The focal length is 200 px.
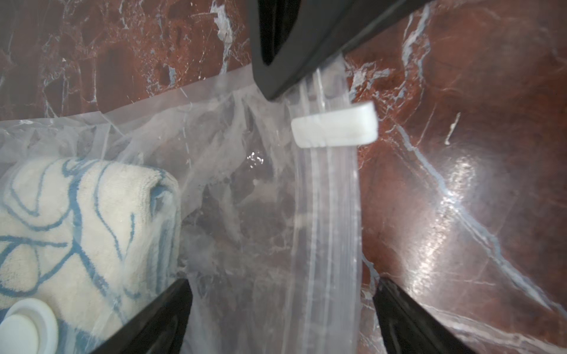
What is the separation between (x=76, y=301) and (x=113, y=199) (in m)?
0.081

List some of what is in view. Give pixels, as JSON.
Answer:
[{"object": "white slider clip", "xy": [334, 124]}]

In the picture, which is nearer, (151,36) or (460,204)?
(460,204)

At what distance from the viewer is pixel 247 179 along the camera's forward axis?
0.490 feet

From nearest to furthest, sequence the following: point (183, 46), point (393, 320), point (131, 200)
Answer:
point (393, 320) → point (131, 200) → point (183, 46)

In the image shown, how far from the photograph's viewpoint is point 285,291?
0.455ft

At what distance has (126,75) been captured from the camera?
19.1 cm

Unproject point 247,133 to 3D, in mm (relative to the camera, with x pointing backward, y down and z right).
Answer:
(-150, -30, -26)

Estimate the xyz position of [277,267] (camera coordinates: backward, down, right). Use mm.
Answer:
(-141, 61, -4)

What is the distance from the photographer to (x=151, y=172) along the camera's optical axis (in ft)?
0.493

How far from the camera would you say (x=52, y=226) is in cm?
16.1

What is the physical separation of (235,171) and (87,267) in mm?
133

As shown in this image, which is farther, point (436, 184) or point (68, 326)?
point (68, 326)

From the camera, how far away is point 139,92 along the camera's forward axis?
7.27 inches

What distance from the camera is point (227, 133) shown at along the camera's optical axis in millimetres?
155

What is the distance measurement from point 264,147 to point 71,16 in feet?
0.904

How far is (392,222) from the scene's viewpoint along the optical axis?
0.389ft

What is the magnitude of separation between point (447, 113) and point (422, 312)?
0.324ft
